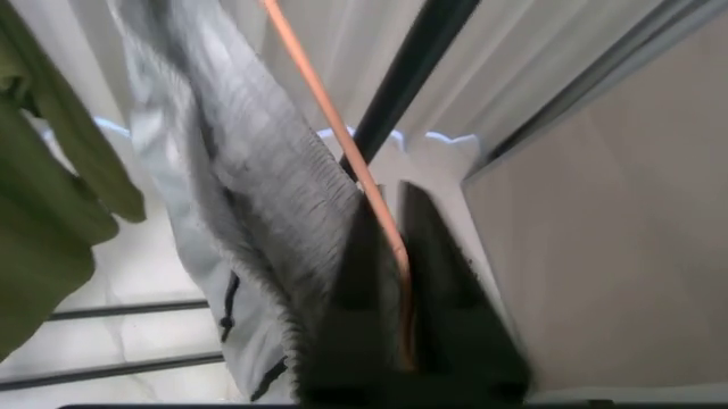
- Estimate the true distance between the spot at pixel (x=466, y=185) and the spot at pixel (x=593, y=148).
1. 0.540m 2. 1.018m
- 1.
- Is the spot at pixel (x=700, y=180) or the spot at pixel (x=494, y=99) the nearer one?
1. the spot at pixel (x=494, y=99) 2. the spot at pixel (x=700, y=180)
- 2.
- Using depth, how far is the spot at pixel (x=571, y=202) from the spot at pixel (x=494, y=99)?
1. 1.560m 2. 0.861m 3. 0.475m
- 3.
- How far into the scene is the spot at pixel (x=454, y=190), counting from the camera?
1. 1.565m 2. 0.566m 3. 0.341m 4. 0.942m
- 1.
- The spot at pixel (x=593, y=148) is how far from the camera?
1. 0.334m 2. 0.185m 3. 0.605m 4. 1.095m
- 4.
